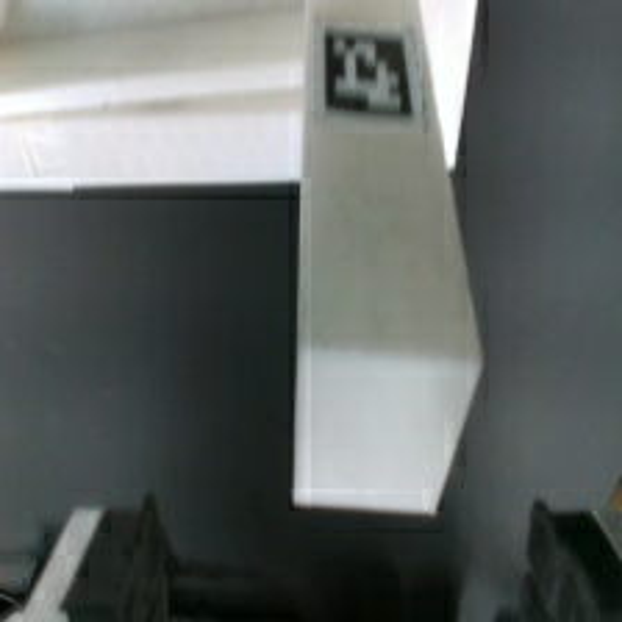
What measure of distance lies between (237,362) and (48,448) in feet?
0.555

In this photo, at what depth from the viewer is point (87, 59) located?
18.7 centimetres

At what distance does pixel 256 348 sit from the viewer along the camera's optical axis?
293 millimetres

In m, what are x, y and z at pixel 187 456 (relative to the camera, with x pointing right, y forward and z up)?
(-0.101, 0.347, -0.067)

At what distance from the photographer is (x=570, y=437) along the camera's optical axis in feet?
1.059

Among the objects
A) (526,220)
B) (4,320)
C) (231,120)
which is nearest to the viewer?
(231,120)

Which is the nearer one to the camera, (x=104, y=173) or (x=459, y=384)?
(x=459, y=384)

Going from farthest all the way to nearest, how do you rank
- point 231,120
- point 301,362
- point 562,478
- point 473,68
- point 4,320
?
point 562,478 > point 4,320 > point 473,68 > point 231,120 > point 301,362

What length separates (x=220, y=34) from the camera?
190 millimetres

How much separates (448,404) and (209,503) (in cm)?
33.1

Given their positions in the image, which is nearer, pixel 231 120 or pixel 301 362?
pixel 301 362

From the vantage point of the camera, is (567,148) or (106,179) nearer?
(106,179)

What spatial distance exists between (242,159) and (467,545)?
0.303m

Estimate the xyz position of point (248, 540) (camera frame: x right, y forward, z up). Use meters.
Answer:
(-0.061, 0.400, -0.120)

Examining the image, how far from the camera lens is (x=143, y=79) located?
179 millimetres

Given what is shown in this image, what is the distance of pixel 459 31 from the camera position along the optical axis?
0.168 metres

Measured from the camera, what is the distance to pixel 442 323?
0.248ft

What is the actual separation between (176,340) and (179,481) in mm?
101

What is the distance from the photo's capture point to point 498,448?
331mm

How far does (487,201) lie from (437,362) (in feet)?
0.604

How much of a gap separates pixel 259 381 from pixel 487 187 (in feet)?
0.536

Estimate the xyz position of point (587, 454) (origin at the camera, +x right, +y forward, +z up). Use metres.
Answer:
(0.205, 0.331, -0.063)

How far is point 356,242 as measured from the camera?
0.270 ft
